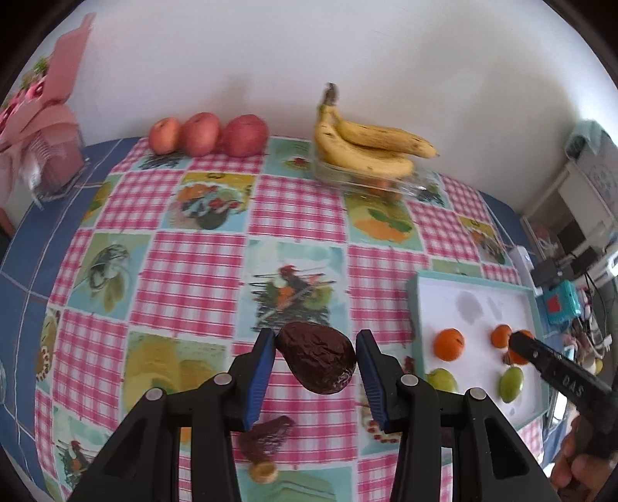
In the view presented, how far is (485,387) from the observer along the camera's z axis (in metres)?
0.234

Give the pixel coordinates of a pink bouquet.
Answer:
[43, 128]

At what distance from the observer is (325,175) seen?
1.024 ft

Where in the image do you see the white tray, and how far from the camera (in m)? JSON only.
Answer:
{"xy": [419, 309], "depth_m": 0.241}

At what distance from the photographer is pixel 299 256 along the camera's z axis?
279 millimetres

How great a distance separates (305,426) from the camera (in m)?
0.192

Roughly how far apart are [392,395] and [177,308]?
23.1cm

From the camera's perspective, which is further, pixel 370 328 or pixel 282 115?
pixel 282 115

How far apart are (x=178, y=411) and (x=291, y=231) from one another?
0.253 meters

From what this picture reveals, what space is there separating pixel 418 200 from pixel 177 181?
1.355ft

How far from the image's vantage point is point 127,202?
26.7 centimetres

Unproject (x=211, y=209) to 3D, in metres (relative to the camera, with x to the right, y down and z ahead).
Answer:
(-0.134, -0.082, 0.287)

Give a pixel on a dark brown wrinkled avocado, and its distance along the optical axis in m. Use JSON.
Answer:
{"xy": [317, 363], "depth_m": 0.106}

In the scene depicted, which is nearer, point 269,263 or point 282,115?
point 269,263

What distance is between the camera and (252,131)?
32.0 cm

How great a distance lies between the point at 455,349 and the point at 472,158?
0.460 m

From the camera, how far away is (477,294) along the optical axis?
30.4cm

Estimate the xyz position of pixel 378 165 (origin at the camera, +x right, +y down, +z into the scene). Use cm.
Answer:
(9.4, -15.2, 30.6)

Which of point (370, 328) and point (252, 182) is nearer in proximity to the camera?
point (370, 328)

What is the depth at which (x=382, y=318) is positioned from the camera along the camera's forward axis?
263 millimetres
